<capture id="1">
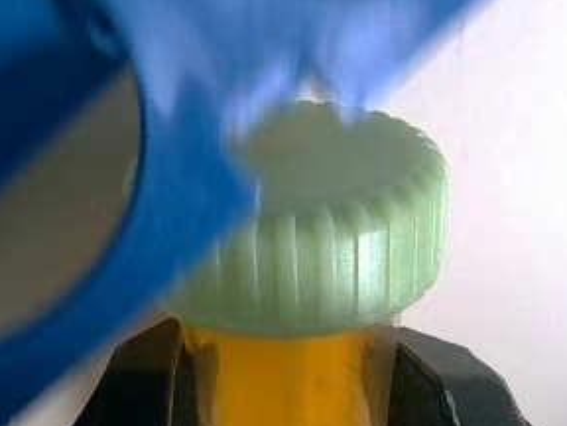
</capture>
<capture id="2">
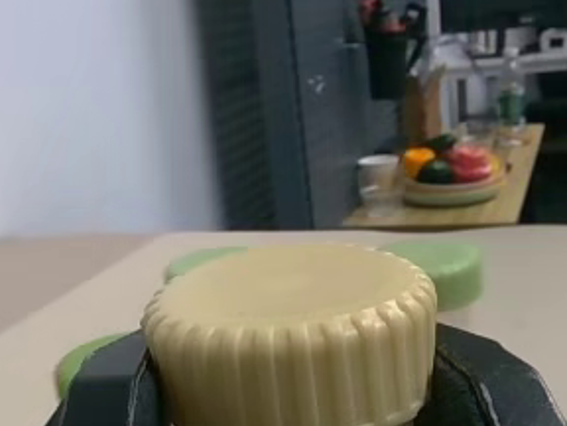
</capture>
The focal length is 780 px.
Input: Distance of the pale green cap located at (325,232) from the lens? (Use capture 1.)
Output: approx. 7.2 centimetres
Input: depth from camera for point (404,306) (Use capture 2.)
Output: approx. 7.9 centimetres
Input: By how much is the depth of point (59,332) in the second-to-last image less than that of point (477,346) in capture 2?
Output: 2.2 centimetres
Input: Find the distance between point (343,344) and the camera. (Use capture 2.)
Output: approx. 7.4 centimetres
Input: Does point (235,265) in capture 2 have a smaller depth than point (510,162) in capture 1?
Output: yes
